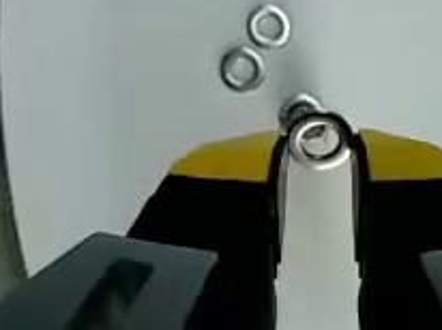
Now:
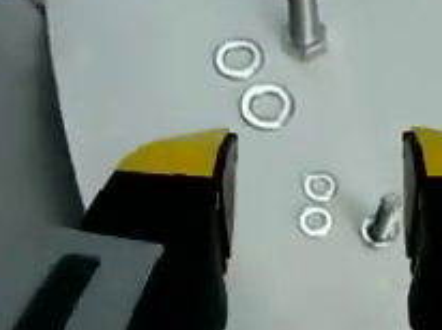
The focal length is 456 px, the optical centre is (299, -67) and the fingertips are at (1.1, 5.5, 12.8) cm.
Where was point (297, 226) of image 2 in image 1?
[220, 66]
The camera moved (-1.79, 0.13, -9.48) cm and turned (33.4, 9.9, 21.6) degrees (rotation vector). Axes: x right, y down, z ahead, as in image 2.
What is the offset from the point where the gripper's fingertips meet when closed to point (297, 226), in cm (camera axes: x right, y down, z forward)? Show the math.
Match in image 1: (220, 66)
Lens distortion: too large to triangulate
Estimated depth ≈ 21.4 cm
Right of the camera ≈ -0.1 cm
Down from the camera ≈ 16.3 cm
Offset = (right, down, depth) - fingertips = (-0.1, 16.3, 21.4) - (1.1, 5.5, 12.8) = (-1.2, 10.8, 8.6) cm
If I closed now, would that point be between the fingertips? no
